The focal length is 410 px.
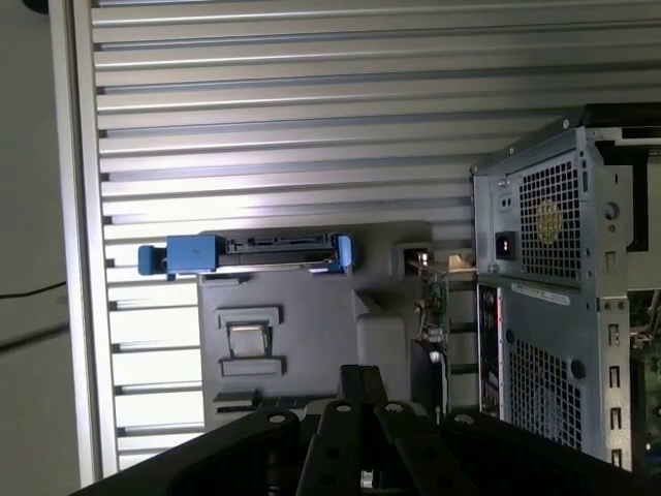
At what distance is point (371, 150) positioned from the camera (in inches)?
14.90

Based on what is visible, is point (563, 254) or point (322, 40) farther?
point (322, 40)

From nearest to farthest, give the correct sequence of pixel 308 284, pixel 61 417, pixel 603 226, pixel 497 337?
pixel 603 226
pixel 497 337
pixel 308 284
pixel 61 417

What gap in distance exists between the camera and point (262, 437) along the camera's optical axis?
0.323 feet

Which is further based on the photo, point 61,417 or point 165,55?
point 61,417

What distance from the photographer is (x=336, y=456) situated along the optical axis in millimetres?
89

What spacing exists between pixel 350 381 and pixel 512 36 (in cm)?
37.8

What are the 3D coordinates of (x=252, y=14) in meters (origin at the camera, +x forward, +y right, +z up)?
(0.375, -0.073, 0.220)

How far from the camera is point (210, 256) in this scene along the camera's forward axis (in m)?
0.22

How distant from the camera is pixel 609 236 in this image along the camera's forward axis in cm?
21.0

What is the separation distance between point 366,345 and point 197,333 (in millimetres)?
201

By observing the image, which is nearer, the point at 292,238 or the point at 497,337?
the point at 292,238

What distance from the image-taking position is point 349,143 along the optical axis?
378mm

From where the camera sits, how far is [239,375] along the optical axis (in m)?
0.37

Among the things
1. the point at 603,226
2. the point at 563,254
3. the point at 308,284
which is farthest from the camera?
the point at 308,284

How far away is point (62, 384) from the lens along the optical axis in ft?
3.91

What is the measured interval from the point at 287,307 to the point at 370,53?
247 millimetres

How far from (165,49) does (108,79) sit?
5.9 cm

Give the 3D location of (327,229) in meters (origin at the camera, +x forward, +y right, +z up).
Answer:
(0.376, -0.003, 0.021)

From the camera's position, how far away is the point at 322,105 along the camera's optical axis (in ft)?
1.24

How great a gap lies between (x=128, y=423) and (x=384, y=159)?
1.123 feet

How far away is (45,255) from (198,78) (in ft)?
3.58

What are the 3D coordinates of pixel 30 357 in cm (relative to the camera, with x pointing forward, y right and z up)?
(118.9, -88.6, -30.9)
